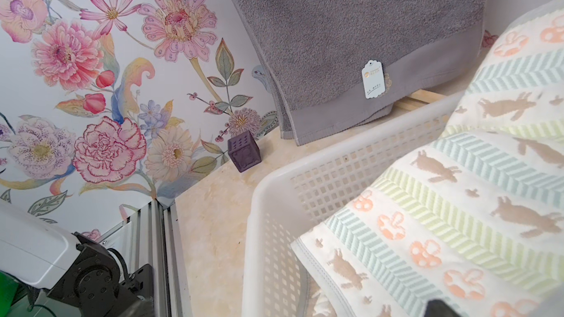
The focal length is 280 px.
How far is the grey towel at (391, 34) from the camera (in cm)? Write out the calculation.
Real size ≈ 39.9 cm
Opposite edges: (249, 34), (481, 34)
Size in the image = 481 - 249 = 232 px
Depth = focal length * real size / size in the image = 280 * 39.9 / 232 = 48.2 cm
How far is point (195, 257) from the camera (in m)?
0.483
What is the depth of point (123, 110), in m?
0.607
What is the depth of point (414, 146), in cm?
34.7
